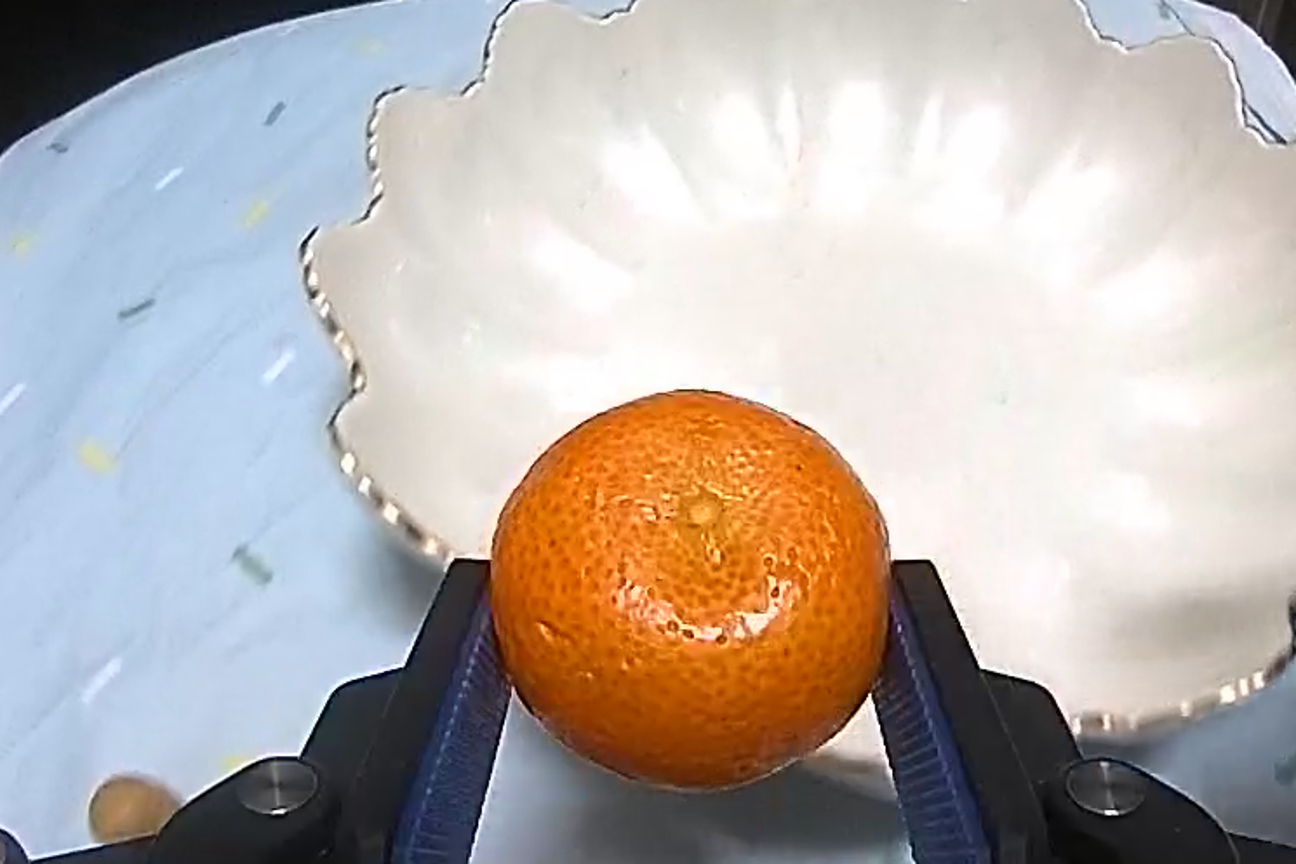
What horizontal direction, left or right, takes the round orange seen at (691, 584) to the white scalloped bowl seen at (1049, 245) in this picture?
right
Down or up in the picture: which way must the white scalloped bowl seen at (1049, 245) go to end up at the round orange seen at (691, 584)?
down
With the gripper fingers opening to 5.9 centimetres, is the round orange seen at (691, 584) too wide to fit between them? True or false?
false
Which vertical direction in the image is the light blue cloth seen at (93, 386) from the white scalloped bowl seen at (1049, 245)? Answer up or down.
down
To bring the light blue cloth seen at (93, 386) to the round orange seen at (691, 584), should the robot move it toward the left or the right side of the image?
right
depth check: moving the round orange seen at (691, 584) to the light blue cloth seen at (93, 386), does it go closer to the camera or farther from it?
farther
